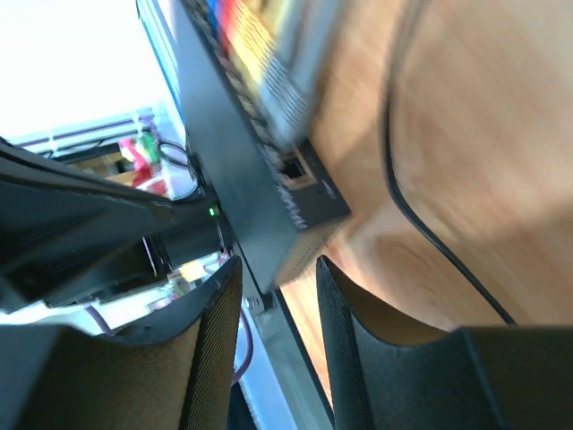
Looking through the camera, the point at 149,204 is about 18 cm away.
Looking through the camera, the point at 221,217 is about 32 cm away.
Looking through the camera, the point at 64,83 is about 50 cm away.
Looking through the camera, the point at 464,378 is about 3 cm away.
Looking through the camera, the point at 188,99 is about 23 cm away.
